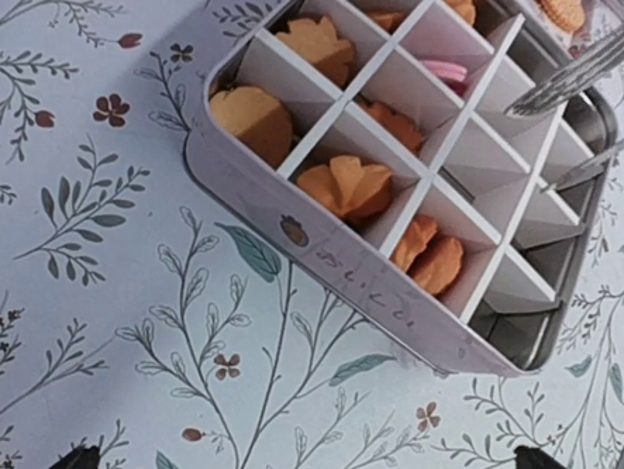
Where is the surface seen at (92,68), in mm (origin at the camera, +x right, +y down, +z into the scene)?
(-102, -78, 200)

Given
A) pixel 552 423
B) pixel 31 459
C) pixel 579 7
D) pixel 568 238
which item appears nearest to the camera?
pixel 31 459

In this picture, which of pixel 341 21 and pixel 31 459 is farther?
pixel 341 21

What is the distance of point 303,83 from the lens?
18.2 cm

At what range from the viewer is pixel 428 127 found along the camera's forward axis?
9.00 inches

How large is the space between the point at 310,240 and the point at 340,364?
6.4cm

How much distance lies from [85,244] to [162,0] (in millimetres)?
130

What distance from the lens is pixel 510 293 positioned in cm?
21.6

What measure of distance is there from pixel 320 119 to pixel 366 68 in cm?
3.4

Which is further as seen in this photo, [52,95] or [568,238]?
[568,238]

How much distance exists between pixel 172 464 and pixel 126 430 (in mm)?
24

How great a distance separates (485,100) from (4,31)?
0.256 meters

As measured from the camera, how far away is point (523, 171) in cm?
21.2

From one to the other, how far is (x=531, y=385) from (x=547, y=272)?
71 millimetres

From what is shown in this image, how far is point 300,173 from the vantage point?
0.197 metres

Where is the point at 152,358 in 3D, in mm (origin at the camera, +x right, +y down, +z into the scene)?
(-65, 51, 185)

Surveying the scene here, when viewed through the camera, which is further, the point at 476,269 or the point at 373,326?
the point at 373,326

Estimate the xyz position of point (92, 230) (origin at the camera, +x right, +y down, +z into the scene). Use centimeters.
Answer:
(-9.2, -0.2, 18.7)

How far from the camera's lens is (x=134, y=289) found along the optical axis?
0.188 meters

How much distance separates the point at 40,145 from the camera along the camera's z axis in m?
0.185

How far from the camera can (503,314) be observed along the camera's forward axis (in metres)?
0.239

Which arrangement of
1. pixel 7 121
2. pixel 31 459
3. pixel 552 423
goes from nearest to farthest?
pixel 31 459
pixel 7 121
pixel 552 423

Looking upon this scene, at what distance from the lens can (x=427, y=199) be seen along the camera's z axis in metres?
0.193
